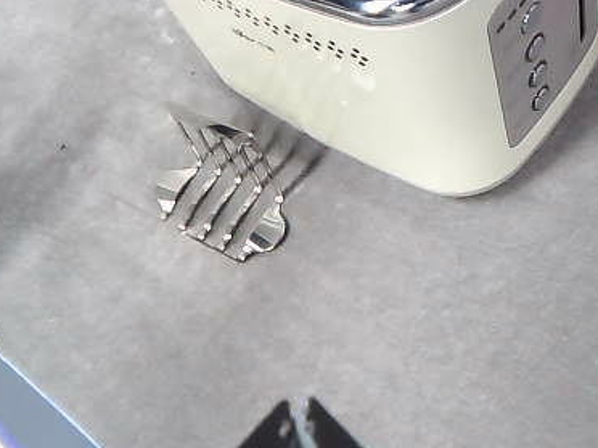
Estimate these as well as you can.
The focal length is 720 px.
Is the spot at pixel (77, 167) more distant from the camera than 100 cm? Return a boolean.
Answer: False
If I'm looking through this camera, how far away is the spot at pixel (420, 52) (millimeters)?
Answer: The depth is 312 mm.
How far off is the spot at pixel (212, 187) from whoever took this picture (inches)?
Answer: 20.2 in from the camera.
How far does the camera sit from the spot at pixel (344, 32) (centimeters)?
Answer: Roughly 31.8 cm.
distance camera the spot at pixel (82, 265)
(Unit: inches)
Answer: I'd say 20.7 in.
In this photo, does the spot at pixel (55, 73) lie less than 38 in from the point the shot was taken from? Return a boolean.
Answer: True
